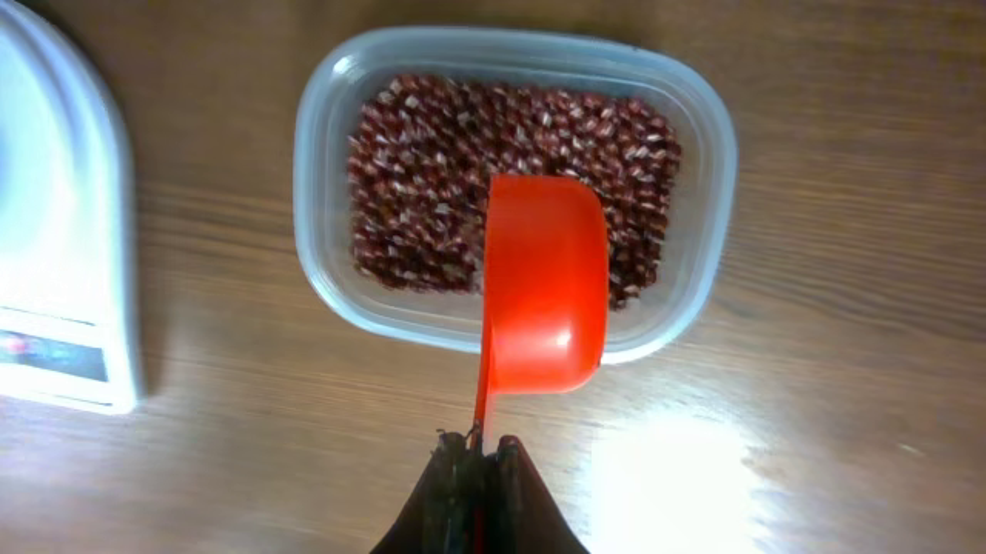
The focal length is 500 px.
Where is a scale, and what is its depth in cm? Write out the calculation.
Location: (70, 356)
Opposite edges: (70, 45), (70, 405)
Apparent size = 405 − 45 = 360 px
Physical size ≈ 20.2 cm
Distance from the camera = focal length × physical size / apparent size = 500 × 20.2 / 360 = 28.1 cm
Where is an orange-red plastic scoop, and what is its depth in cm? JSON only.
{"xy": [560, 300], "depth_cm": 10.0}
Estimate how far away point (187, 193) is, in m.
0.275
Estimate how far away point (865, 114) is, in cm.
23.4
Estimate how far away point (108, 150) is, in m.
0.252
